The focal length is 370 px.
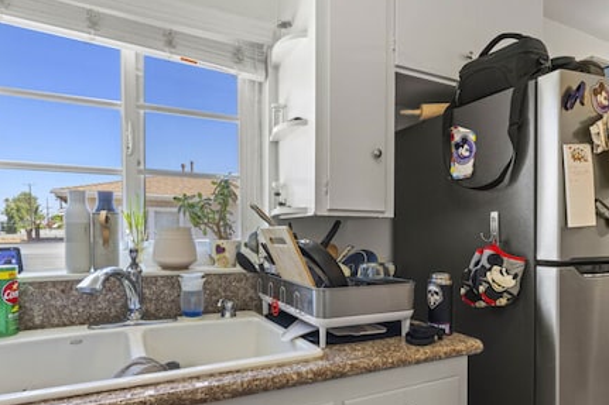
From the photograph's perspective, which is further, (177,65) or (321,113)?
(177,65)

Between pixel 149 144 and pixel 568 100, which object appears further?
pixel 149 144

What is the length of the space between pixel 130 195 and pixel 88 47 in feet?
1.83

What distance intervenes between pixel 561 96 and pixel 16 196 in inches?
68.6

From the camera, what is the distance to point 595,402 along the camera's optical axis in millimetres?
1082

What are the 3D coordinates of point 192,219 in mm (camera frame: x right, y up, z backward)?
(-450, -73, -1458)

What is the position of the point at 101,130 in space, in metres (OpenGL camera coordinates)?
(-0.76, 0.26, -1.38)

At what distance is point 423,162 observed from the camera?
1.55 meters

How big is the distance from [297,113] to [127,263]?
83cm

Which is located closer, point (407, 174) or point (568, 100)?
point (568, 100)

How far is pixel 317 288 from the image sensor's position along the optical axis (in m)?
0.97

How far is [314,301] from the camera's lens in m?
0.96

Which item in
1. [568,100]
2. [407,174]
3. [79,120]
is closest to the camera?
[568,100]

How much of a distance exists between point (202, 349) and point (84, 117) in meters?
0.95

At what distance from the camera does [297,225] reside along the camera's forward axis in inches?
60.7

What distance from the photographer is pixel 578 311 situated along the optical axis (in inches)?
42.4

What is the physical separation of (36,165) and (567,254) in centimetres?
172

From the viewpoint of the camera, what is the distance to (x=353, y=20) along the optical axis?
1.34 metres

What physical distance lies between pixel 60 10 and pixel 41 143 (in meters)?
0.44

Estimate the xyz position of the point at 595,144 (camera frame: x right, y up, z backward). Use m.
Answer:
(0.86, 0.16, -1.14)

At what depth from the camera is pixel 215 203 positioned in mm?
1506

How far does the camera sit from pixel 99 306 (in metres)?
1.15

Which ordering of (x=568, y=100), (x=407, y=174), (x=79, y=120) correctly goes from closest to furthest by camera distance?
(x=568, y=100)
(x=79, y=120)
(x=407, y=174)
